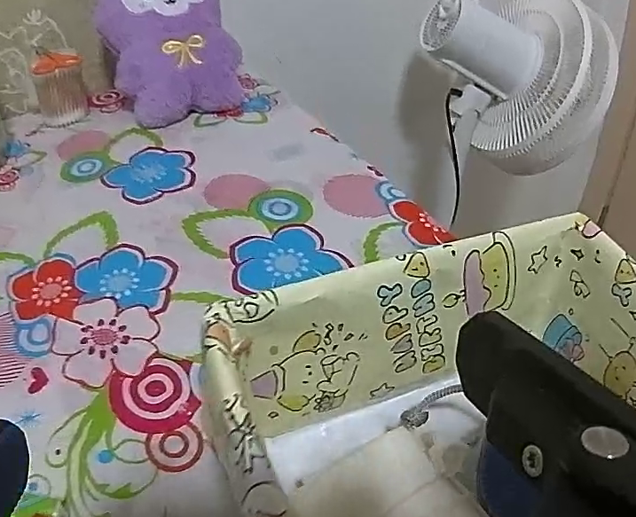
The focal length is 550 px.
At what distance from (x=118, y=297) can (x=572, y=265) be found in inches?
10.67

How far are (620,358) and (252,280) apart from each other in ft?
0.743

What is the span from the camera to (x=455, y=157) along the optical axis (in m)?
0.762

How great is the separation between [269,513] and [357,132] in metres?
0.774

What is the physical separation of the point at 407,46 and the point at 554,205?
27.70 inches

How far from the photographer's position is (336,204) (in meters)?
0.422

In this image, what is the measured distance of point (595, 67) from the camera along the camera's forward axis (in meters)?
0.606

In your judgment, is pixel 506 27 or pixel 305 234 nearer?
pixel 305 234

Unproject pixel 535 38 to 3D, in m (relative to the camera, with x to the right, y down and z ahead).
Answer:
(0.311, -0.304, 0.678)

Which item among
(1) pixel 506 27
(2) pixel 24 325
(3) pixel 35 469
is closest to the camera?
(3) pixel 35 469

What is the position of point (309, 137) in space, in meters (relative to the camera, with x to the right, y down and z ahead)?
(-0.007, -0.115, 0.508)

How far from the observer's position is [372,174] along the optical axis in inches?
18.12

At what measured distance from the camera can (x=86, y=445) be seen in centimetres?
25.1

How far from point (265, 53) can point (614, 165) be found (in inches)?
35.10

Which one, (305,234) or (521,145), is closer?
(305,234)

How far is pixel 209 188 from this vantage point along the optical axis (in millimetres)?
435

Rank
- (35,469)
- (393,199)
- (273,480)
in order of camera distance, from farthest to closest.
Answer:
(393,199) → (35,469) → (273,480)

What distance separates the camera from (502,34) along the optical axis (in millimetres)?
651

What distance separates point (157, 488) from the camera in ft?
0.774

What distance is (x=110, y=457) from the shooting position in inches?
9.72

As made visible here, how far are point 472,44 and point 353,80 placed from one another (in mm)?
209

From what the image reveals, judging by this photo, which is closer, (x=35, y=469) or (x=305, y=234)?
(x=35, y=469)

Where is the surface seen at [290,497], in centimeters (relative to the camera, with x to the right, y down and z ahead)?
(-0.9, 9.7, 20.6)
